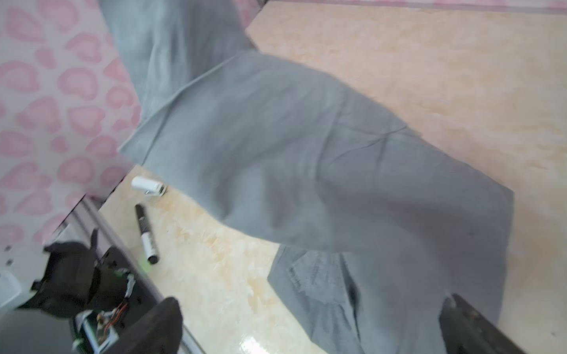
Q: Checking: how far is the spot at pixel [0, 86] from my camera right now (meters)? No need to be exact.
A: The spot at pixel [0, 86] sits about 0.55 meters away.
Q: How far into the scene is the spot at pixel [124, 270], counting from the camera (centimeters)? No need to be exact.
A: Somewhere near 53 centimeters.
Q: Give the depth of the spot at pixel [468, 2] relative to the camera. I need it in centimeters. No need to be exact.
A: 48 centimeters or so.
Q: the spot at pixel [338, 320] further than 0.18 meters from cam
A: Yes
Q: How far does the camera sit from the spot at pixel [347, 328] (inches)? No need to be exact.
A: It's about 13 inches away.
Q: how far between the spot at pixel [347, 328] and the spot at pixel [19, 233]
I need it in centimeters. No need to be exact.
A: It comes to 75 centimeters.
